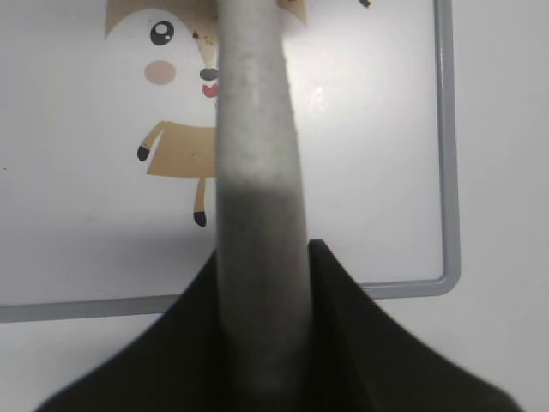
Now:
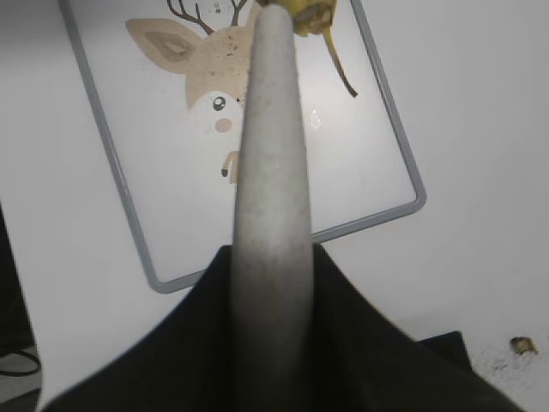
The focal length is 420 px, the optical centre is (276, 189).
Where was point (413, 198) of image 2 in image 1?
[438, 274]
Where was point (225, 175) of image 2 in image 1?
[143, 159]
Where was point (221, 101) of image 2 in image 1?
[167, 30]
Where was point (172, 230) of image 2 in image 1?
[37, 227]
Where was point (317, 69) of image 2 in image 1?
[344, 18]
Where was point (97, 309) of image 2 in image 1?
out of view
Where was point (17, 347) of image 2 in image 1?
out of view
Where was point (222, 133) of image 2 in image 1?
[156, 86]
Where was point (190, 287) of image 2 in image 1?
[49, 321]
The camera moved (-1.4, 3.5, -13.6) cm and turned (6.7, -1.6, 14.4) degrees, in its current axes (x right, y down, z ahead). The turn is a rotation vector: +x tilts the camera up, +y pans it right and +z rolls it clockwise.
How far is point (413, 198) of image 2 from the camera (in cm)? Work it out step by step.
Same point in image 1: (438, 274)
Lens distortion: small
With the camera's turn undone = (438, 274) rotated by (-6.7, 1.6, -14.4) degrees = (479, 281)
Parallax in y = 281 − 198 = 83 px
Pixels from centre = 281 − 189 = 92 px
Depth = (focal length × move down − pixels from centre × move ahead) / parallax = (420 × 3.5 − 92 × (-13.6)) / 83 = (1470 − (-1251.2)) / 83 = 2721.2 / 83 = 32.8 cm
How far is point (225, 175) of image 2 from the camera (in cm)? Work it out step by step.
Same point in image 1: (143, 159)
Lens distortion: small
With the camera's turn undone = (143, 159) rotated by (-6.7, 1.6, -14.4) degrees = (158, 240)
Parallax in x = 158 − 225 = -67 px
Pixels from centre = 158 − 276 = -118 px
Depth = (focal length × move right − pixels from centre × move ahead) / parallax = (420 × (-1.4) − (-118) × (-13.6)) / (-67) = (-588 − 1604.8) / (-67) = -2192.8 / (-67) = 32.7 cm
